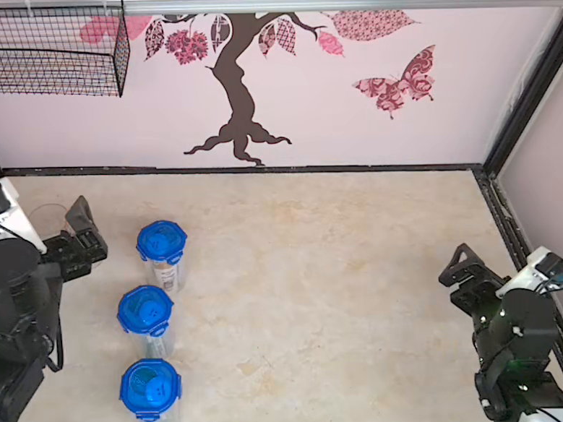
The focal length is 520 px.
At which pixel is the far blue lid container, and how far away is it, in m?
(163, 244), 0.922 m
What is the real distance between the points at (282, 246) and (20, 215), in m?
0.651
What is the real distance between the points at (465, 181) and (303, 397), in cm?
67.0
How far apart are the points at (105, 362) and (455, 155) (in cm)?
97.1
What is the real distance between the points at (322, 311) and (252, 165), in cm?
42.9
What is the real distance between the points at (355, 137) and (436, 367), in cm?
55.1
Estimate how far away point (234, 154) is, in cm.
125.4
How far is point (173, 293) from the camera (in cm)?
100.6
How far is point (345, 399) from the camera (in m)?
0.897
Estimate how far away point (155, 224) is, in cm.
95.5
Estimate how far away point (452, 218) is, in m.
1.151
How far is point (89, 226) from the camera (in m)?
0.598
